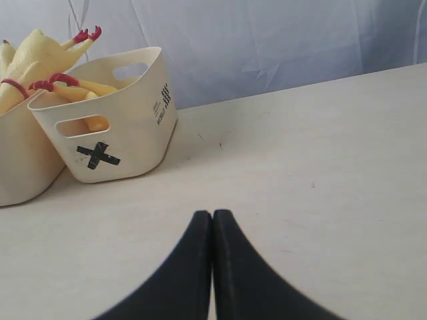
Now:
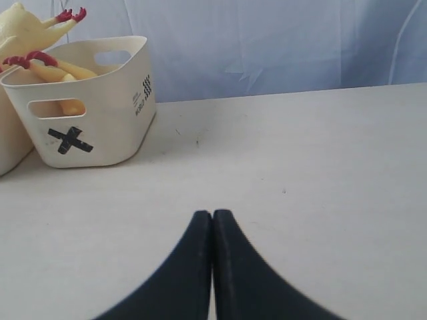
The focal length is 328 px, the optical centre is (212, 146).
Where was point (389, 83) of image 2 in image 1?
[414, 62]
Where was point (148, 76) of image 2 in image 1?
[166, 84]
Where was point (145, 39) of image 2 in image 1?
[159, 49]
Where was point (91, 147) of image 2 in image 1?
[118, 160]
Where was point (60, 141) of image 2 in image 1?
[89, 156]
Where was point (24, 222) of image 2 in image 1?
[63, 238]
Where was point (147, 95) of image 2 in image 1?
[166, 103]
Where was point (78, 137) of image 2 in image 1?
[105, 152]
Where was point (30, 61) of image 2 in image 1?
[53, 84]
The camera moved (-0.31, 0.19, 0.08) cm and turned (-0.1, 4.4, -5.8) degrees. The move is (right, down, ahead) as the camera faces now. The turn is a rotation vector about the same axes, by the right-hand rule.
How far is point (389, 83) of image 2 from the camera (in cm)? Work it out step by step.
Same point in image 1: (414, 62)
Lens distortion: small
With the camera's turn undone = (414, 62) rotated by (0.1, -4.4, 5.8) degrees = (388, 84)
Parallax in x = 388 - 389 = -1 px, too small to triangulate
Depth ≈ 76.6 cm
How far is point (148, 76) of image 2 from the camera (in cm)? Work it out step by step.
Same point in image 1: (166, 84)
Lens distortion: small
With the camera's turn undone = (166, 84) rotated by (0.1, -4.4, 5.8) degrees = (147, 77)
Parallax in x = 147 - 148 = -1 px, too small to triangulate
Depth ≈ 60.1 cm
